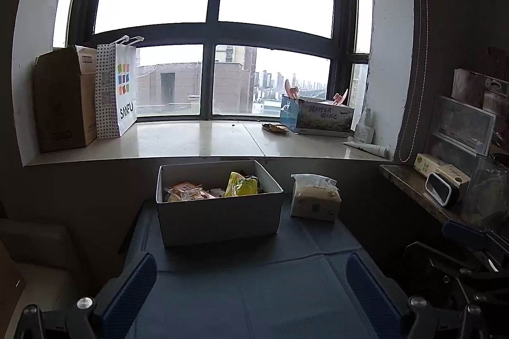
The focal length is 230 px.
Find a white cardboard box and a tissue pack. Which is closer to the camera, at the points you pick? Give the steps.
White cardboard box: at (220, 213), depth ≈ 50.8 cm
Tissue pack: at (315, 197), depth ≈ 62.3 cm
Compare the depths: 50.8 < 62.3
Answer: white cardboard box
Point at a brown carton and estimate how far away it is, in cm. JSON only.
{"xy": [63, 99], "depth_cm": 59.2}
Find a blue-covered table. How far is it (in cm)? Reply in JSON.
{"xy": [241, 321], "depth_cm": 35.5}
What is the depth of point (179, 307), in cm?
36.5
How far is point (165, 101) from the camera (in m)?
1.106
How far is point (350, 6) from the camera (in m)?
0.923
